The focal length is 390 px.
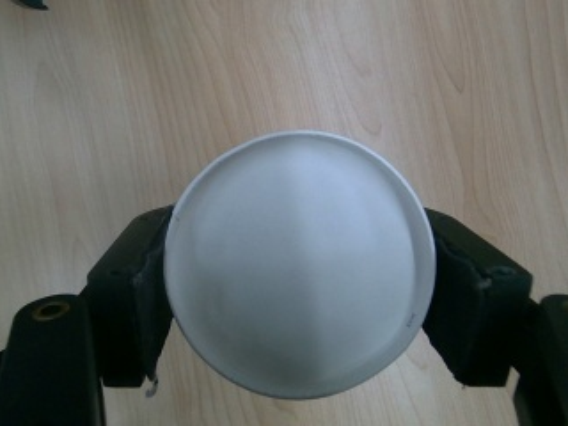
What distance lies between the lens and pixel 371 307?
0.083 m

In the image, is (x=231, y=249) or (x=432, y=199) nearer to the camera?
(x=231, y=249)

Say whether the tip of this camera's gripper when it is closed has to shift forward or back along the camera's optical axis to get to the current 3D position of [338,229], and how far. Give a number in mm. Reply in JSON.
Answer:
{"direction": "back", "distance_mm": 30}

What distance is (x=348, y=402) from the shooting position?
274 mm

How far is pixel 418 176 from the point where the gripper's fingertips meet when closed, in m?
0.189

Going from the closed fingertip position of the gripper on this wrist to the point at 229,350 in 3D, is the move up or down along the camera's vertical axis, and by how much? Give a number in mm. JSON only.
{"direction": "down", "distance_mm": 21}

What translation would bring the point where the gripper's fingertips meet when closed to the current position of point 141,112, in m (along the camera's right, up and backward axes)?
(-0.102, 0.079, -0.153)

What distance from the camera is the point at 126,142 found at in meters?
0.265

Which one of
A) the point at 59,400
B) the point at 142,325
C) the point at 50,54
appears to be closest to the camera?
the point at 59,400

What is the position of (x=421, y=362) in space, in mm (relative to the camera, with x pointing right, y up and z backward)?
(96, -105, -276)

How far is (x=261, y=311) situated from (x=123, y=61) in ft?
0.816

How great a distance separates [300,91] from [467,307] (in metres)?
0.222

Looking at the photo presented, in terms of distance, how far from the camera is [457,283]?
0.079 meters

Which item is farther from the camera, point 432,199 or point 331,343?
point 432,199

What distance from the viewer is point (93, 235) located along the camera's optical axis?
0.265 meters

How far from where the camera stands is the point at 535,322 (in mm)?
69

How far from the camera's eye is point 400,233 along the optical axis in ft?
0.274

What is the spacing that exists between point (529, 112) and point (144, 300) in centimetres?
29.7

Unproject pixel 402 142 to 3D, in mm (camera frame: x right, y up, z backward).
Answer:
(81, 49, -274)

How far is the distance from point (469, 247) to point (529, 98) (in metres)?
0.251

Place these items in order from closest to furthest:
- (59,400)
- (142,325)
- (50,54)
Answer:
1. (59,400)
2. (142,325)
3. (50,54)

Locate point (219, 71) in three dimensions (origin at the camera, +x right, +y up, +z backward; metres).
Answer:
(-0.046, 0.099, -0.268)

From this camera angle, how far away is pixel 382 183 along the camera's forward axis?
8.3cm

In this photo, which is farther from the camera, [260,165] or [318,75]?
[318,75]

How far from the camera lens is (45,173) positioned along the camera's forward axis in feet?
0.863

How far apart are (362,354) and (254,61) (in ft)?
0.767

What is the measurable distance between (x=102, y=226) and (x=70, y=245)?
0.090 feet
